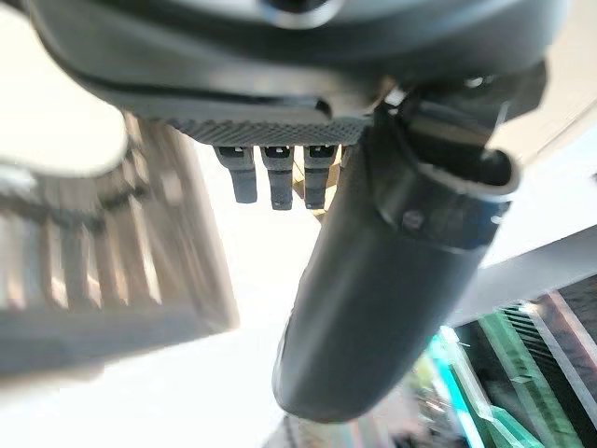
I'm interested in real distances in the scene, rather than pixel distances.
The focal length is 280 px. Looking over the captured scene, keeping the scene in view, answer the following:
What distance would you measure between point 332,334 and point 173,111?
61 mm

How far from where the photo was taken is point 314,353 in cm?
7.7

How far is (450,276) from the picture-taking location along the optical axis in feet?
0.190

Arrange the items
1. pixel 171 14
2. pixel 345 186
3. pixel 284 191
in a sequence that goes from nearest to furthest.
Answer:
pixel 171 14
pixel 345 186
pixel 284 191

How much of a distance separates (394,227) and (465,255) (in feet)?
0.051

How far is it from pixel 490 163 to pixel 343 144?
38 millimetres

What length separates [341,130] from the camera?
6.9cm

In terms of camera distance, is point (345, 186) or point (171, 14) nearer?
point (171, 14)

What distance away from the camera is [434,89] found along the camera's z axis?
49 millimetres

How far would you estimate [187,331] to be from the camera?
25.1cm

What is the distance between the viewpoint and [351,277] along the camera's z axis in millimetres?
62

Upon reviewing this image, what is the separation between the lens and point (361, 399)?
3.22 inches

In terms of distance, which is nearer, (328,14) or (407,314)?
(328,14)

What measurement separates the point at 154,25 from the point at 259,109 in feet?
0.065

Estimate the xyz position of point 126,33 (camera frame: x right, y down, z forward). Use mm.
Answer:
(-26, -29, 41)

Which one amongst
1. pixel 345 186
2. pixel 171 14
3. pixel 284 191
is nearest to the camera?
pixel 171 14

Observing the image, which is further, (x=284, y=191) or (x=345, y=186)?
(x=284, y=191)

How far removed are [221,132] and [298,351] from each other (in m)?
0.062

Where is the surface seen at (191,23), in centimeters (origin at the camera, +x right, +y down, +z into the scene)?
(-1.6, -3.0, 3.9)

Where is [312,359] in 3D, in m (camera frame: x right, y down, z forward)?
(0.001, 0.034, 0.078)

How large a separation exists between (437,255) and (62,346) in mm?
194

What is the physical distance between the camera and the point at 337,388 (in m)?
0.081

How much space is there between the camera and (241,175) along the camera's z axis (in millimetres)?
135
